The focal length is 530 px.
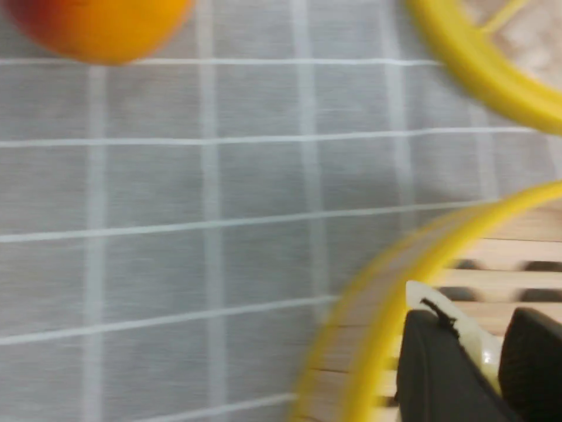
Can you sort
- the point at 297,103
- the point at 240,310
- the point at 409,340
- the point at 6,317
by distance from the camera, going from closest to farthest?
1. the point at 409,340
2. the point at 6,317
3. the point at 240,310
4. the point at 297,103

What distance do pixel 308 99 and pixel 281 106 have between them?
0.015 metres

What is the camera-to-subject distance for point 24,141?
217 millimetres

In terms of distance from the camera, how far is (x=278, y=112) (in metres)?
0.253

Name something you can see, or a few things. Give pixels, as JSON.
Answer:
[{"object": "pale green dumpling", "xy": [476, 343]}]

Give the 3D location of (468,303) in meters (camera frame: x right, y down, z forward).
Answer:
(0.081, 0.040, 0.230)

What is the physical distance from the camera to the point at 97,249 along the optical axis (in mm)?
215

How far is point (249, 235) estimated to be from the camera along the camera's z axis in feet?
0.771

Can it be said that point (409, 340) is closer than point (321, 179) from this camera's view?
Yes

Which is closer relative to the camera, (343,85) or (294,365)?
(294,365)

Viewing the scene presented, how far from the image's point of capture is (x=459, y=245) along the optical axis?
194 mm

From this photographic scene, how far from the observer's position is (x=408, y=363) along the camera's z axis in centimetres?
10.8

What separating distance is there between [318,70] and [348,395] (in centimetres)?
15.8

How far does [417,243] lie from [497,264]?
4.4 centimetres

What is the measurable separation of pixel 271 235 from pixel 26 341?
108mm

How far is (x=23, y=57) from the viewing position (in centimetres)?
22.5

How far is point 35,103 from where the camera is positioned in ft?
0.729

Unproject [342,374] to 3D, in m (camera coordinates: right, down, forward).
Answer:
(0.023, 0.060, 0.194)
